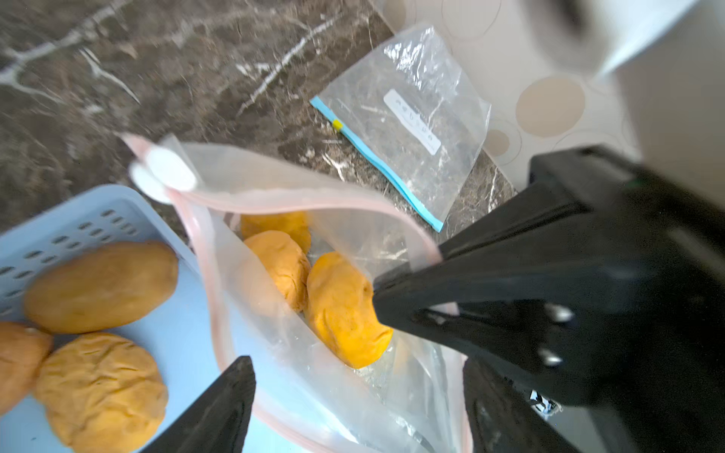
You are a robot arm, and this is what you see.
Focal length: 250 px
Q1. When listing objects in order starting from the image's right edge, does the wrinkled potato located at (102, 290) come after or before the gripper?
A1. after

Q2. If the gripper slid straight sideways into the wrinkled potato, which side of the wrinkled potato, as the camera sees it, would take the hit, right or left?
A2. right

